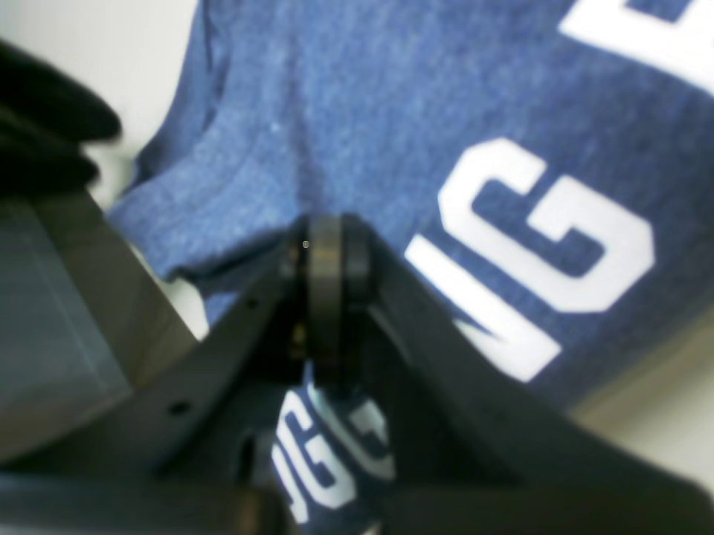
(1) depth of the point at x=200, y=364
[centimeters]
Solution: approximately 6.6cm
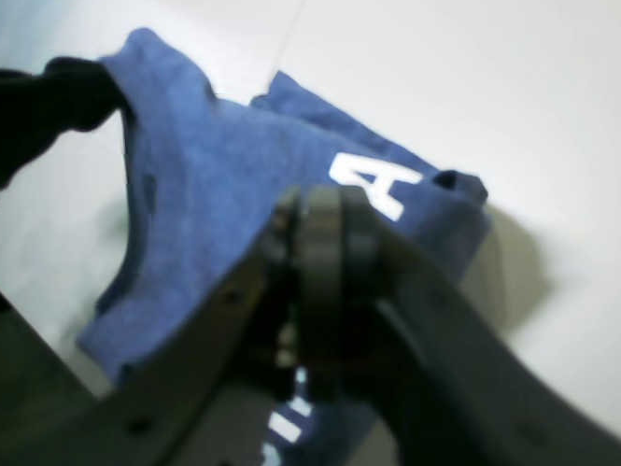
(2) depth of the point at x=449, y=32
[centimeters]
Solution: approximately 28.2cm
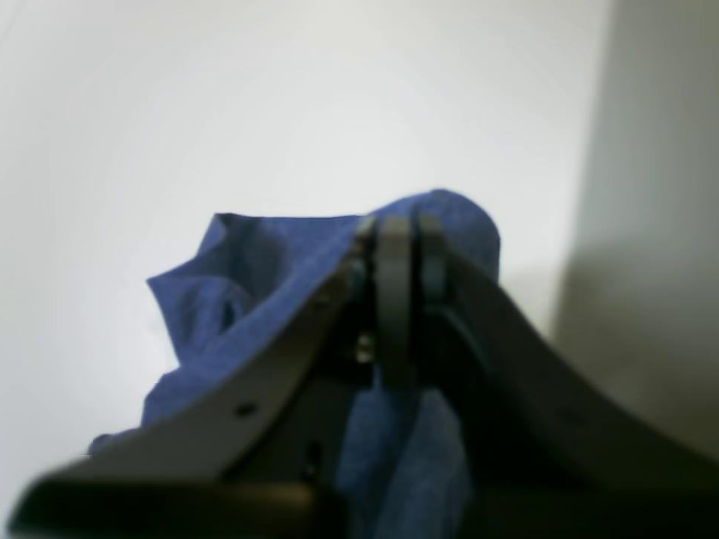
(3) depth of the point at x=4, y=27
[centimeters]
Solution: approximately 32.0cm
